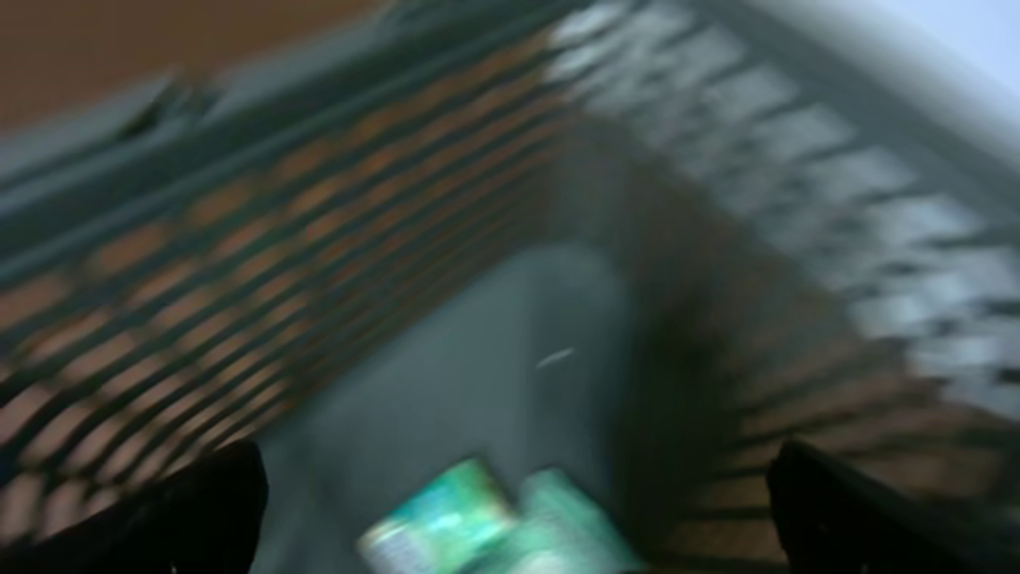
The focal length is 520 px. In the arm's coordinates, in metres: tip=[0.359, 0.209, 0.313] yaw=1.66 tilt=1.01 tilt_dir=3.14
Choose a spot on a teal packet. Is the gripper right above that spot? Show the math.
Teal packet: pixel (451, 523)
Spot straight below the gripper: (444, 563)
Offset right in the image ≈ 0.003 m
Offset up in the image ≈ 0.021 m
Image right, in the arm's axes = (cos(yaw), sin(yaw)) = (cos(1.66), sin(1.66)) = (-0.089, 0.996)
Image up, in the arm's axes = (-sin(yaw), cos(yaw)) = (-0.996, -0.089)
Move = offset right × image right + offset up × image up = 0.003 × (-0.089, 0.996) + 0.021 × (-0.996, -0.089) = (-0.021, 0.001) m
New position = tip + move = (0.359, 0.209) + (-0.021, 0.001) = (0.338, 0.210) m
Distance to move = √((-0.021)² + 0.001²) = 0.021 m
Lined up (within 0.02 m)? 0.021 ≥ 0.02, so no
